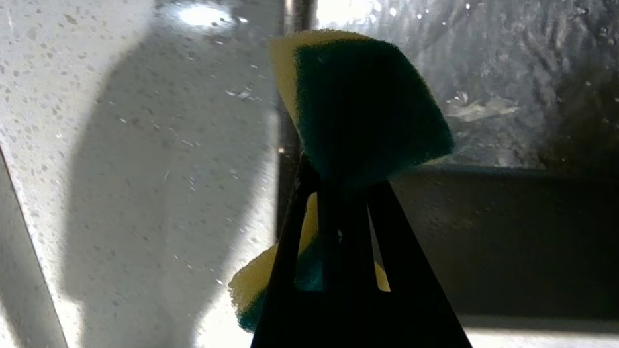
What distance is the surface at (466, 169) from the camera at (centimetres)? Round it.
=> Around 50 centimetres
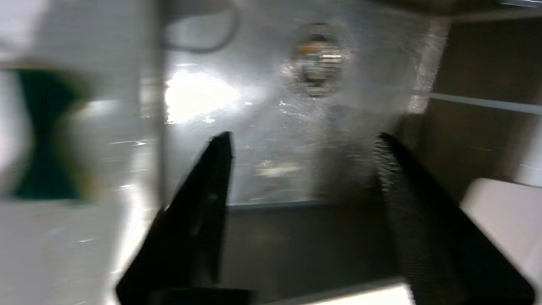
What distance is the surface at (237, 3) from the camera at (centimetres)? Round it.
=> Around 44 centimetres
